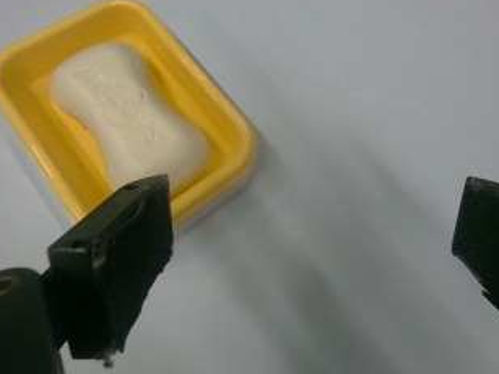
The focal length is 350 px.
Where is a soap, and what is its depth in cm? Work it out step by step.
Position in the image: (127, 119)
Opposite edges: (75, 56), (180, 189)
Size in pixels = √((180 − 75)² + (189 − 56)²) = 169 px
Actual size ≈ 8.8 cm
Distance from the camera = focal length × actual size / size in pixels = 350 × 8.8 / 169 = 18.2 cm
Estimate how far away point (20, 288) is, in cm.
6.0
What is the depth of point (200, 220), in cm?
19.8
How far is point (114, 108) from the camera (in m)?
0.170
